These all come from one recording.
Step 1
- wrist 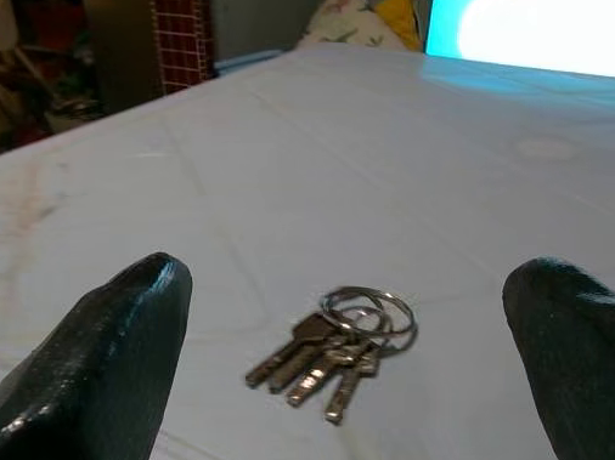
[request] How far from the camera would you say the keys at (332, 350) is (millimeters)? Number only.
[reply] 199
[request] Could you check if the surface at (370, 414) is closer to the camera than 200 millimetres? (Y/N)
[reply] Y.
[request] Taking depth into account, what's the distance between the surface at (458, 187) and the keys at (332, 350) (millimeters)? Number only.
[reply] 190
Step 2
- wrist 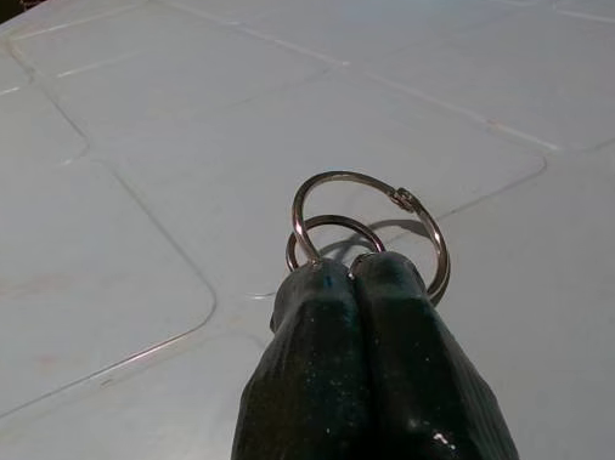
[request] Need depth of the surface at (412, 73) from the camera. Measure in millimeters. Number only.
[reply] 221
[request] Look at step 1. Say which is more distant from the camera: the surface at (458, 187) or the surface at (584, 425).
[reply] surface at (458, 187)
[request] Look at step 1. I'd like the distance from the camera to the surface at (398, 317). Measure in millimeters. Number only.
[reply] 218
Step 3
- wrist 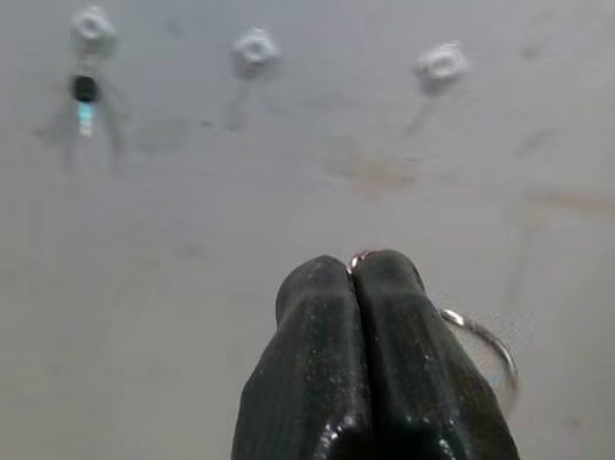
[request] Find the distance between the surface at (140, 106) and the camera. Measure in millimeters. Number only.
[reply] 671
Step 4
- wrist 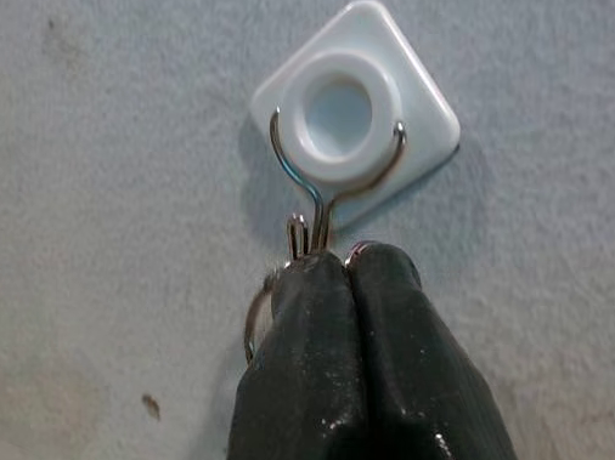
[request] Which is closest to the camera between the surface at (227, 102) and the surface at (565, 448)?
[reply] surface at (565, 448)
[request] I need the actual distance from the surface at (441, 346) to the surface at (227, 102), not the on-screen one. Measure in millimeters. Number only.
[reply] 89
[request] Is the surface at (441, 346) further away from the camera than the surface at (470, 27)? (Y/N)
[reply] N.
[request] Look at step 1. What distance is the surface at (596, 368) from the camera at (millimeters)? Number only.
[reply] 71
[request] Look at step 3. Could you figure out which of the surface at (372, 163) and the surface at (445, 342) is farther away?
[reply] surface at (372, 163)
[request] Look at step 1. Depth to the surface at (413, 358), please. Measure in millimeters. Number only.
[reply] 196
